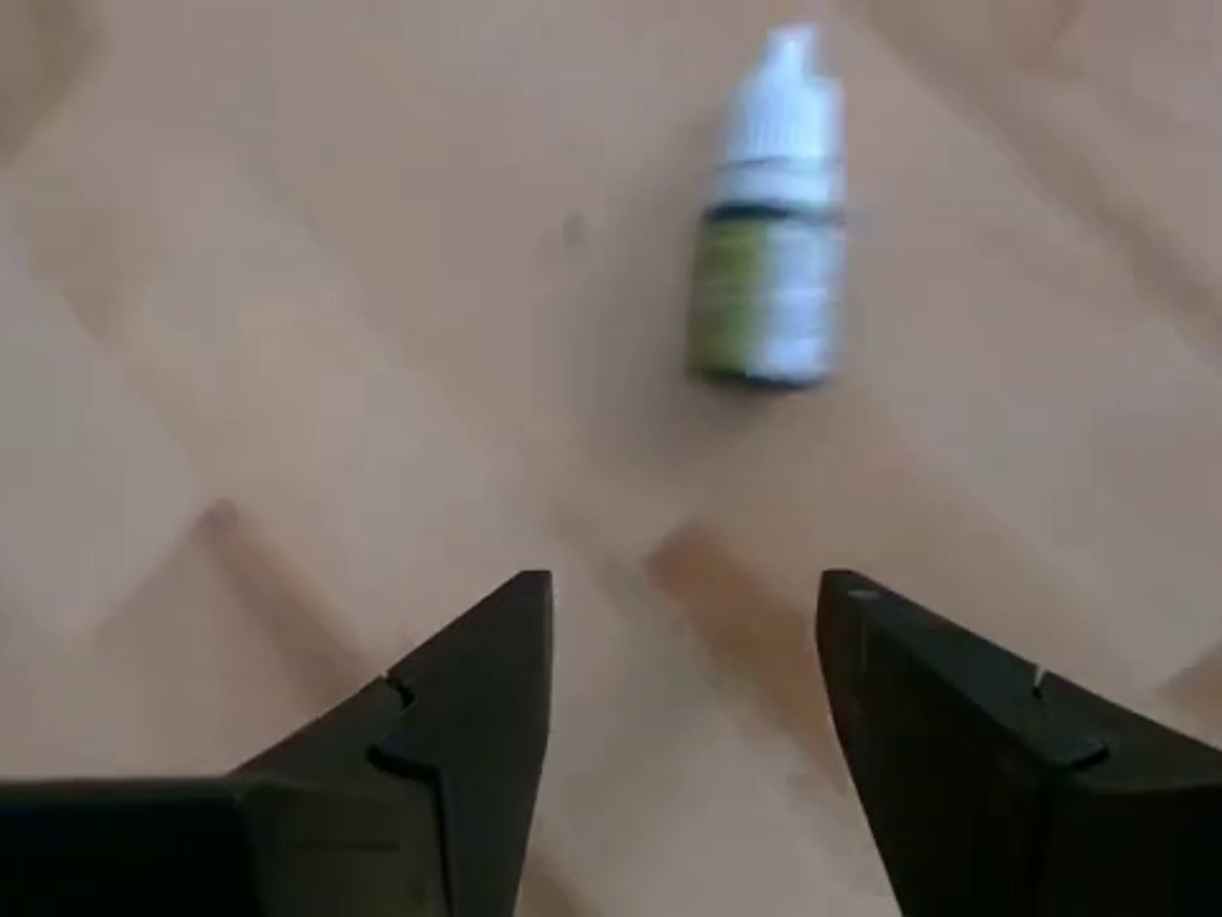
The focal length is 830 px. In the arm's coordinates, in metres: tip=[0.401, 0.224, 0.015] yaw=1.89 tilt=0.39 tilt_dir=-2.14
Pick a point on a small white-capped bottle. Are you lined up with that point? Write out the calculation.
Small white-capped bottle: pixel (770, 255)
Where the gripper would land: (711, 577)
Gap right in the image ≈ 0.009 m
Gap up in the image ≈ 0.047 m
Image right, in the arm's axes = (cos(yaw), sin(yaw)) = (cos(1.89), sin(1.89)) = (-0.314, 0.949)
Image up, in the arm's axes = (-sin(yaw), cos(yaw)) = (-0.949, -0.314)
Move = gap right × image right + gap up × image up = 0.009 × (-0.314, 0.949) + 0.047 × (-0.949, -0.314) = (-0.047, -0.006) m
Target = tip + move = (0.401, 0.224) + (-0.047, -0.006) = (0.354, 0.218) m
Distance to move = √((-0.047)² + (-0.006)²) = 0.047 m
Lined up (within 0.02 m)? 0.047 ≥ 0.02, so no
